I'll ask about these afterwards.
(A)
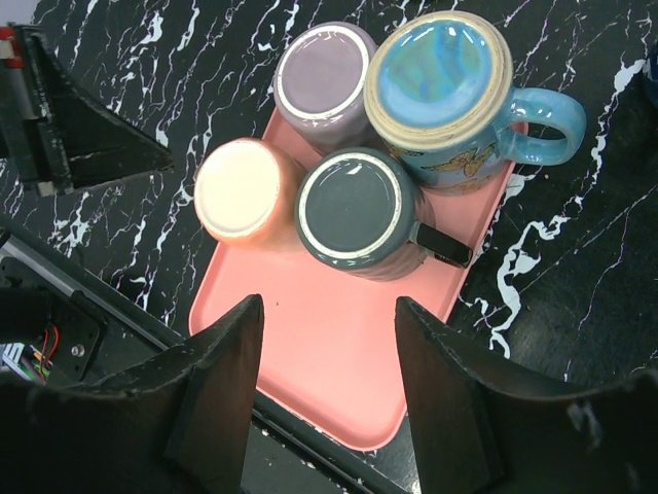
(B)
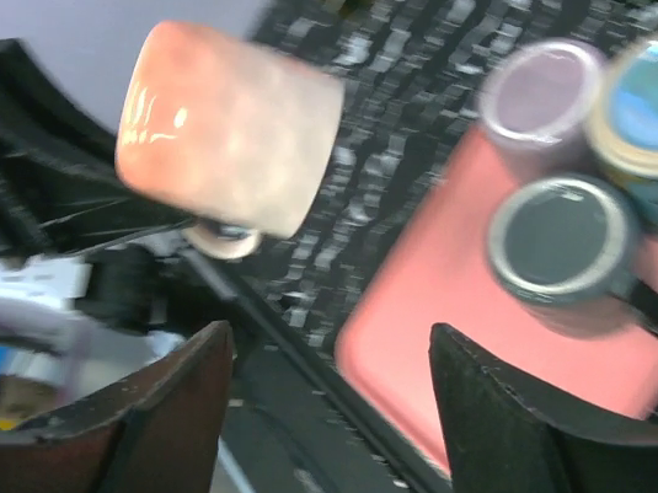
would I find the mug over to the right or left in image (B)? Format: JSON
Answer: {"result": "left"}
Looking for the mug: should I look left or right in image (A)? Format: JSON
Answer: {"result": "right"}
